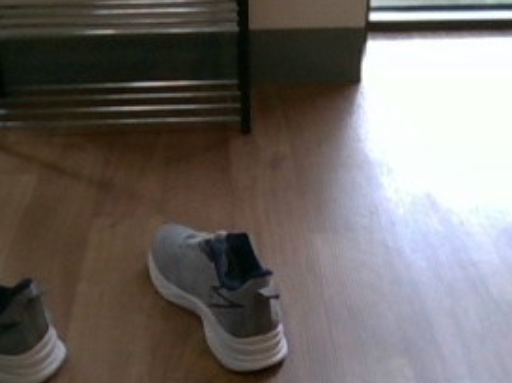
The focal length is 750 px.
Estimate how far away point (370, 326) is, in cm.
89.6
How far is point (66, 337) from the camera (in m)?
0.89
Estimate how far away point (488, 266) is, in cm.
100.4
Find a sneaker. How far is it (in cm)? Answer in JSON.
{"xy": [217, 290], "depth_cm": 79.6}
